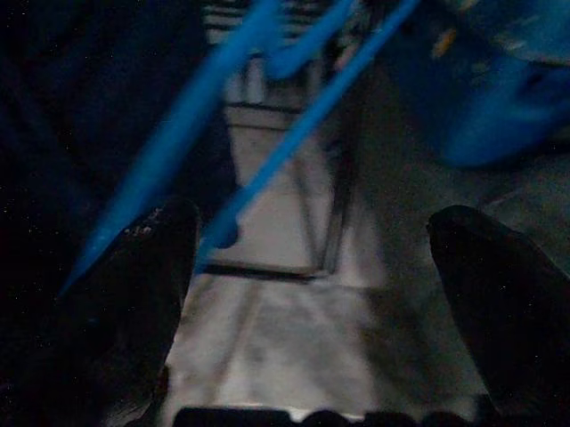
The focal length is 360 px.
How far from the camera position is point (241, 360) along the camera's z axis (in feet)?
2.42

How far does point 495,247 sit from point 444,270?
2.2cm

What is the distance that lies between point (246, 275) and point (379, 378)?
14.29 inches

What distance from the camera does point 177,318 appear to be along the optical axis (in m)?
0.09

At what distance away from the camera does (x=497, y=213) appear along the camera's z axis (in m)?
0.47

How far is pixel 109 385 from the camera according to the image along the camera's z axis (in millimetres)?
62

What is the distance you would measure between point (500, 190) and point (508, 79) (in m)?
0.14

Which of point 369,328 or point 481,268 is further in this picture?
point 369,328

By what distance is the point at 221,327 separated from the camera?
781 mm

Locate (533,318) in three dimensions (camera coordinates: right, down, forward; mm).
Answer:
(44, 19, 64)

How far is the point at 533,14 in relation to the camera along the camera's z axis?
0.39 metres

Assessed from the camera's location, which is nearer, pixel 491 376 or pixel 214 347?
pixel 491 376

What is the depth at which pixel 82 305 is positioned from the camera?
2.38 inches

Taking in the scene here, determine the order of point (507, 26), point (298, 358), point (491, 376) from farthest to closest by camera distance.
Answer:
1. point (298, 358)
2. point (507, 26)
3. point (491, 376)

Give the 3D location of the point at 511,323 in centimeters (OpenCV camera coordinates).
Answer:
(4.3, 2.2, 6.9)

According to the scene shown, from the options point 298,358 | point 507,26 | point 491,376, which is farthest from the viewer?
point 298,358

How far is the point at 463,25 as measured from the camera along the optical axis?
0.48 m

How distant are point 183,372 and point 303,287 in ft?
1.04

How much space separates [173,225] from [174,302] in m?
0.02

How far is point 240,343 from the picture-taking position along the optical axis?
76.1cm

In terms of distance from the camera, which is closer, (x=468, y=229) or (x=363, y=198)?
(x=468, y=229)

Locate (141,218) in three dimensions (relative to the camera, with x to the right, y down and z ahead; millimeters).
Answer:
(-33, 2, 81)

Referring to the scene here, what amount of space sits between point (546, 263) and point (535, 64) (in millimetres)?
451
